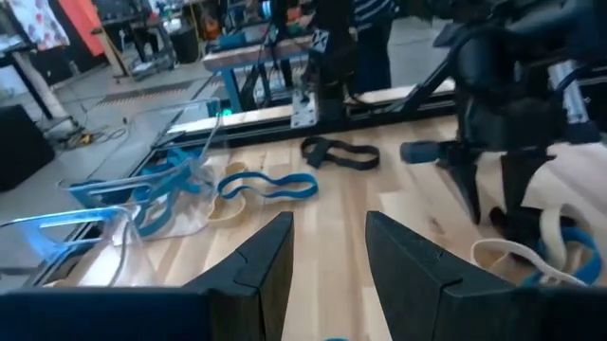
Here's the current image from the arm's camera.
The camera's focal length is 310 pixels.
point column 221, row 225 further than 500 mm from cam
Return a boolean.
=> false
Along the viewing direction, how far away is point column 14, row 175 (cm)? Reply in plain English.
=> Point column 14, row 175 appears at a camera distance of 263 cm.
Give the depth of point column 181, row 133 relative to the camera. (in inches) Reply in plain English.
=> The range from the camera to point column 181, row 133 is 26 in.
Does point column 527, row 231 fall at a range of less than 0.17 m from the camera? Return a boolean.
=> false
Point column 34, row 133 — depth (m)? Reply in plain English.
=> From the viewpoint of this photo, point column 34, row 133 is 2.84 m away.
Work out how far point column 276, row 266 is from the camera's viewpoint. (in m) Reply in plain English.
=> Relative to the camera, point column 276, row 266 sits at a depth of 0.07 m.
